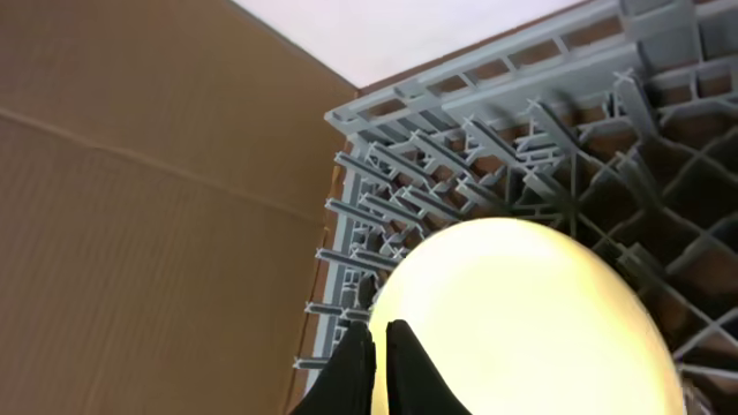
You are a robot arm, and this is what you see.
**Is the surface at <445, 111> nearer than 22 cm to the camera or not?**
No

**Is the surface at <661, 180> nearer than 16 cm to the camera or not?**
No

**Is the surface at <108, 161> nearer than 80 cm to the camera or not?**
Yes

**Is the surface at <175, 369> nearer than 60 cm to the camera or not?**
Yes

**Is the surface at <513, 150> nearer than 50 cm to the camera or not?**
Yes

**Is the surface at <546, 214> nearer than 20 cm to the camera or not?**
No

